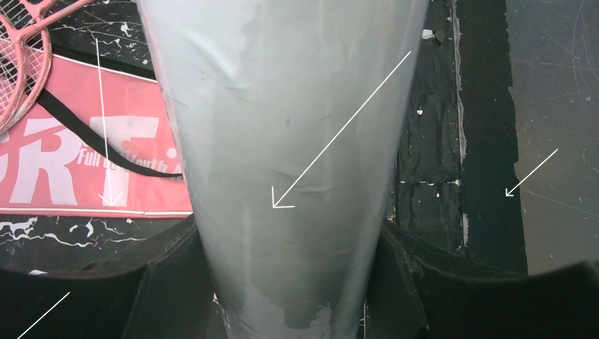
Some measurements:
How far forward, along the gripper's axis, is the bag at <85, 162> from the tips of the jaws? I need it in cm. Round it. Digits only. 14
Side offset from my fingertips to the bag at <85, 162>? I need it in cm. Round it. left 23
